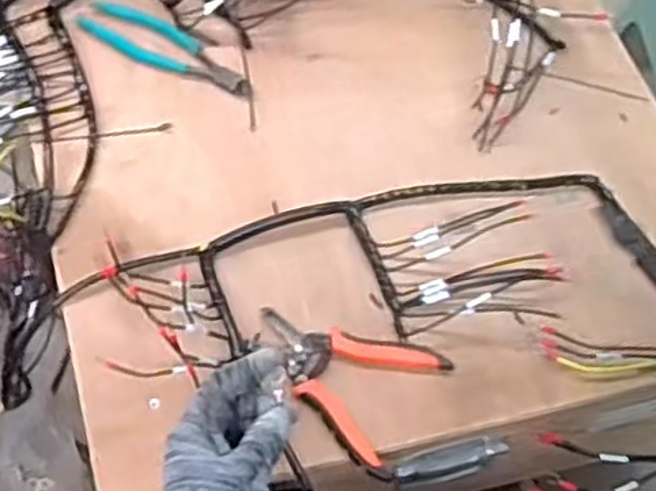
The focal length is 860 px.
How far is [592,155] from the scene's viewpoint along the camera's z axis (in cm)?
86.2

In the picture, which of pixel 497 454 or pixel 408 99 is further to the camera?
pixel 408 99

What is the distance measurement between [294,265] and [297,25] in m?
0.276

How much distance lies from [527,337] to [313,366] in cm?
18.5

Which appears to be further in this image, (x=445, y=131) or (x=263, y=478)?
(x=445, y=131)

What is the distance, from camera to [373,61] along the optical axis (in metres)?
0.886

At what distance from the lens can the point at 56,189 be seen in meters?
0.756

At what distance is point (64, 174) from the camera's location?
0.767 m

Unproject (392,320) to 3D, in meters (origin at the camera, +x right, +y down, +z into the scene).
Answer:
(0.054, 0.064, 0.740)

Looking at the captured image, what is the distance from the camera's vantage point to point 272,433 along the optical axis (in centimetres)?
51.5

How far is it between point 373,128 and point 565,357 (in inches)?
11.03

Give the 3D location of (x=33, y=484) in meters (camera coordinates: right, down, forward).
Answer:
(-0.318, 0.258, 0.887)

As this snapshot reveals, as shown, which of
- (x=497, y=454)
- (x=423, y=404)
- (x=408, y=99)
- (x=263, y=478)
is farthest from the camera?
(x=408, y=99)

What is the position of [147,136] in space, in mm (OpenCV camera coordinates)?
(-169, -101, 801)

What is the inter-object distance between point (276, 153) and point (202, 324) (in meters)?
0.207

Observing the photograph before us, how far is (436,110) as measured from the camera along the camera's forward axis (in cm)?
86.4

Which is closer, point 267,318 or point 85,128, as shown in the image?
point 267,318

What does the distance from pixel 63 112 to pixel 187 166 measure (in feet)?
0.425

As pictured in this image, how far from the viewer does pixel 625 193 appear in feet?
2.793

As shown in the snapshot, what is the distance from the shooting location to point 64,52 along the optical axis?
32.83 inches

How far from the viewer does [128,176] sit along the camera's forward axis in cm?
77.7

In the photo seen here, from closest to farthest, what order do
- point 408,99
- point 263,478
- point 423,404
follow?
point 263,478 < point 423,404 < point 408,99

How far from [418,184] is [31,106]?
1.193ft
